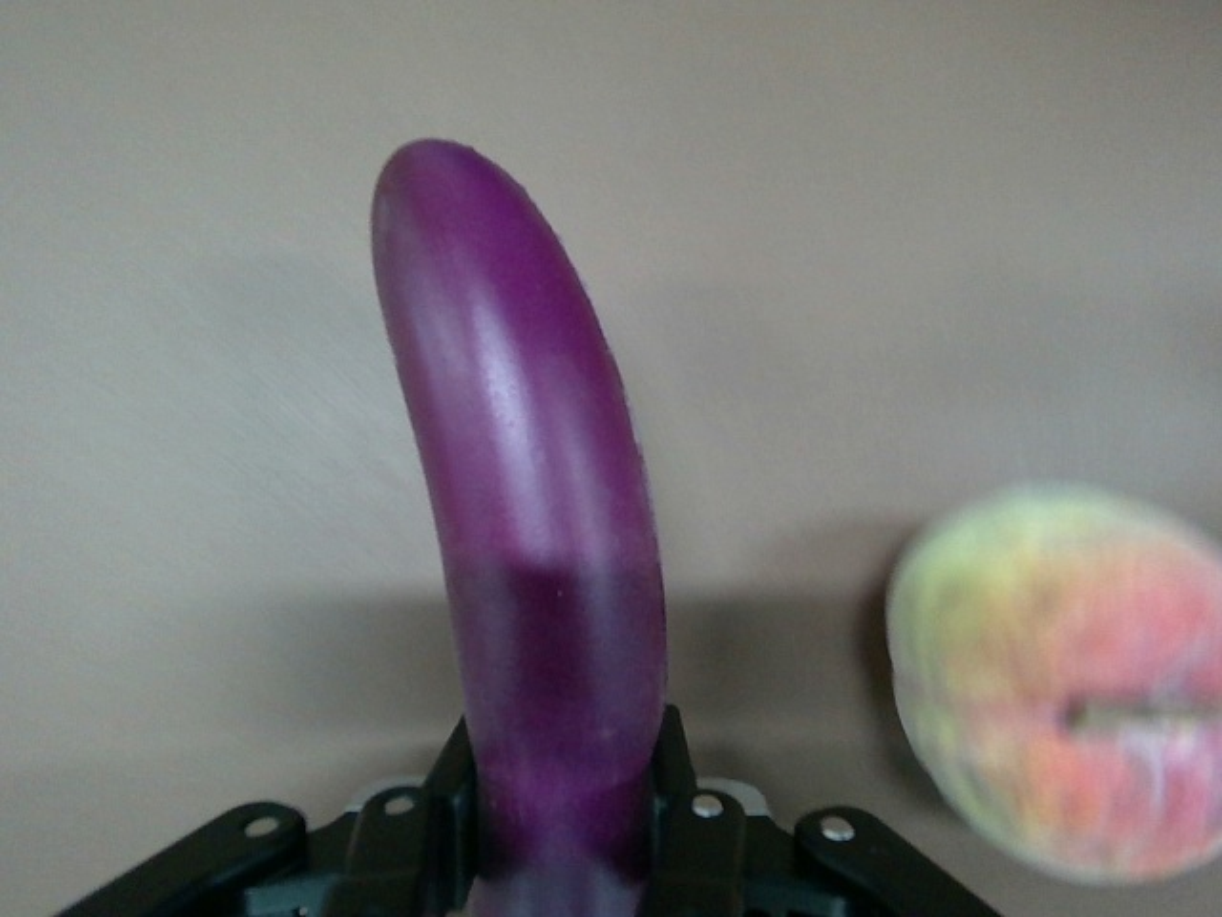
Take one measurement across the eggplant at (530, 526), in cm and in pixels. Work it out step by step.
Actual size ≈ 3.1 cm
Edge pixels: (441, 541), (650, 507)
Apparent size = √((650 − 441)² + (541 − 507)²) = 212 px
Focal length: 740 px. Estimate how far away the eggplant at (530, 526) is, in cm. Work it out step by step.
Distance = focal length × actual size / apparent size = 740 × 3.1 / 212 = 10.8 cm
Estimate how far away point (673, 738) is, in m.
0.145
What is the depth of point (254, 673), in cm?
17.9
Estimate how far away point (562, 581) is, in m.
0.103
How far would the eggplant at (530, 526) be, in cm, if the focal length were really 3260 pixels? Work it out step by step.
Distance = focal length × actual size / apparent size = 3260 × 3.1 / 212 = 47.7 cm
